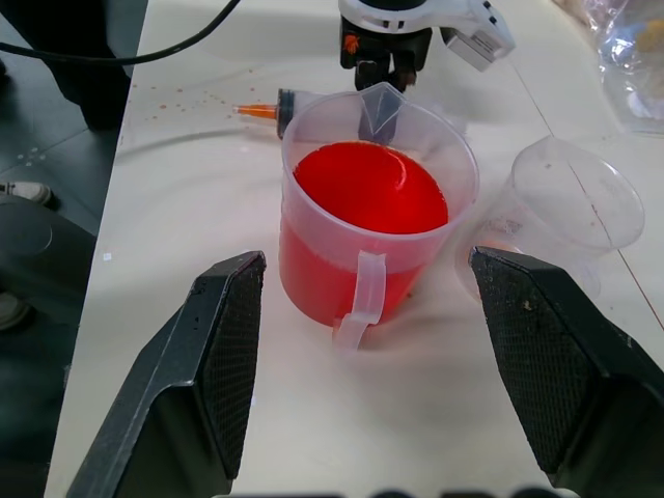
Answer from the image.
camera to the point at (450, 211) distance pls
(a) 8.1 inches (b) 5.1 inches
(a)
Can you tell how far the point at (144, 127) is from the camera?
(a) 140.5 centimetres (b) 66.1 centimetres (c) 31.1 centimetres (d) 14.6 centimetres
(c)
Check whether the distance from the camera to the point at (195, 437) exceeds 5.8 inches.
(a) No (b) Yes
(a)
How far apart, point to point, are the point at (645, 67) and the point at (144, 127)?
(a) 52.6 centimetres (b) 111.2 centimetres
(a)
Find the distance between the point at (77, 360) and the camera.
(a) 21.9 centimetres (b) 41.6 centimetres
(a)
